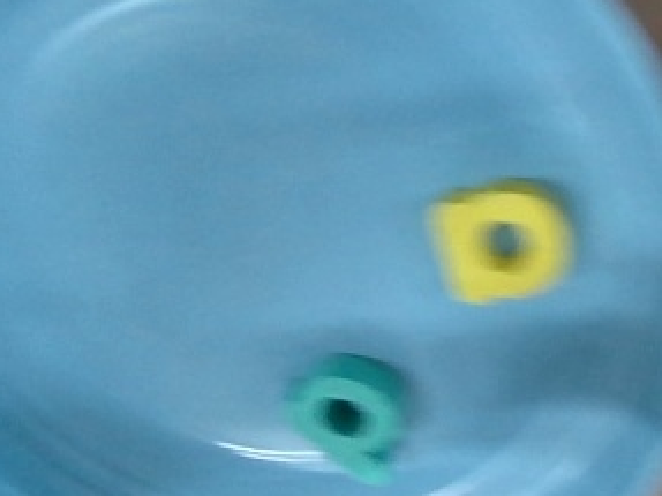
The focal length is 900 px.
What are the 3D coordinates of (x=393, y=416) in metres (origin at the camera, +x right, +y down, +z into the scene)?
(0.014, 0.037, 0.201)

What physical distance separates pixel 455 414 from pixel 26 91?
0.11m

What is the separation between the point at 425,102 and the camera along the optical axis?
0.557 feet

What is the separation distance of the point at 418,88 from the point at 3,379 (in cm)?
12.5

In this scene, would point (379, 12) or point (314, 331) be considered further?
point (314, 331)

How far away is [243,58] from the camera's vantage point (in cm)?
17.6

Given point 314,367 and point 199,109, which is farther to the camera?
point 314,367

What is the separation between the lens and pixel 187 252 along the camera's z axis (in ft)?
0.66

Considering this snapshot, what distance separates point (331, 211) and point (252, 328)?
0.119ft

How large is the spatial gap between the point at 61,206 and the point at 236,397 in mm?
58

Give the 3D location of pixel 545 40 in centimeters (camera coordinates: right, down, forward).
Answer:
(3.8, -3.7, 15.4)

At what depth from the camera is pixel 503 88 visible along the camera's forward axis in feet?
0.54

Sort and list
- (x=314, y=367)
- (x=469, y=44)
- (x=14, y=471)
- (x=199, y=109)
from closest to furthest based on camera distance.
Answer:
(x=469, y=44), (x=199, y=109), (x=314, y=367), (x=14, y=471)

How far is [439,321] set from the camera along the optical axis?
19.3 cm

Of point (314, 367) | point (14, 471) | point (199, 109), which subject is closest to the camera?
point (199, 109)

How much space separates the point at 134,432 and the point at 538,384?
9.9 centimetres

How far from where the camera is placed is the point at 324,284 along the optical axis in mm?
197

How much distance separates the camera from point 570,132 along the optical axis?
0.533 feet

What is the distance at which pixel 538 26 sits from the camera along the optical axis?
0.501 ft

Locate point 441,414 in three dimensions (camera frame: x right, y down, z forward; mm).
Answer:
(26, 38, 205)

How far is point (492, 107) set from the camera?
16.6 centimetres
